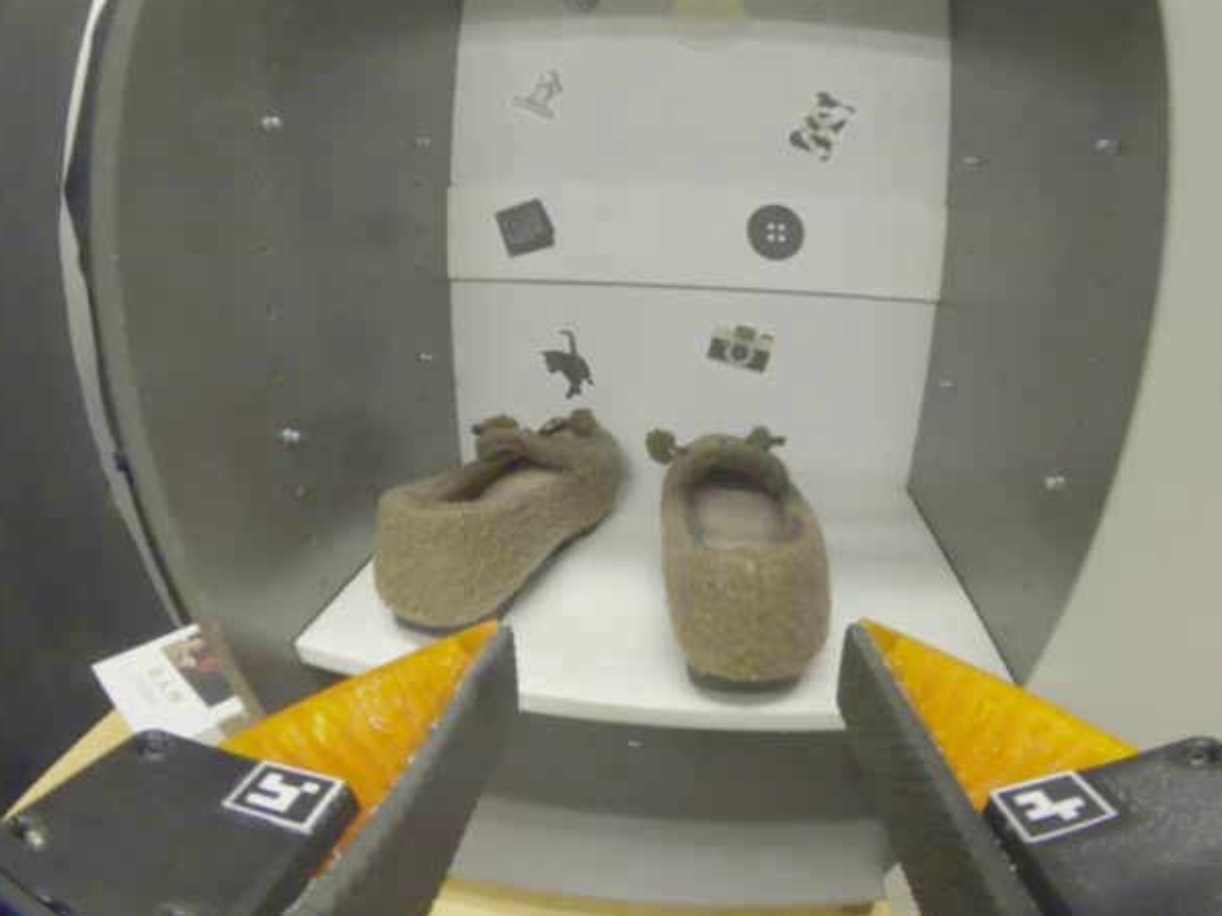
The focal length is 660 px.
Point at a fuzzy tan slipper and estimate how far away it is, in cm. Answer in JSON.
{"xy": [748, 592], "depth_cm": 22.6}
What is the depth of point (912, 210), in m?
0.416
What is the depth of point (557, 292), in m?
0.447
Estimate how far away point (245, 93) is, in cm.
21.4
